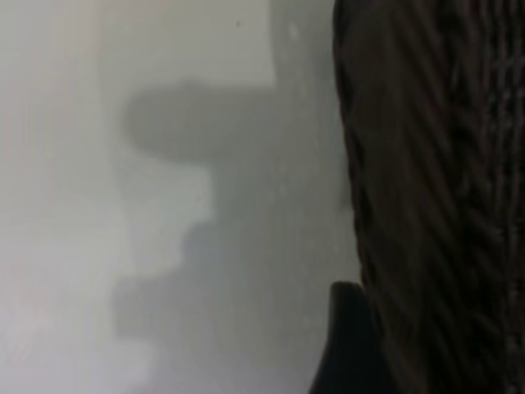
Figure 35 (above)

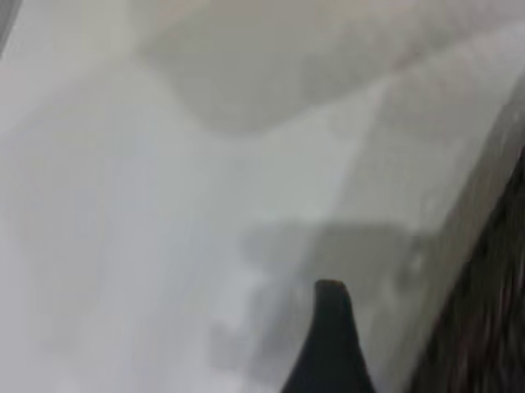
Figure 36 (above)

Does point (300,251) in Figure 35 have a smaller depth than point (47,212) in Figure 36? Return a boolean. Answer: true
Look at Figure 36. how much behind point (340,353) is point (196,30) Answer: 218 mm
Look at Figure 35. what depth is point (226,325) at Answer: 222 mm
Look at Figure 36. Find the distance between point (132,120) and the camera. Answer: 311 mm
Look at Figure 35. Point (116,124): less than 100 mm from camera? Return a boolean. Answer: false
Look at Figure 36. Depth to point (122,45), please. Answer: 318 mm
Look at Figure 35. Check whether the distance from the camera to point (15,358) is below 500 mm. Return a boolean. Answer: true
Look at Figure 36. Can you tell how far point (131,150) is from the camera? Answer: 309 mm
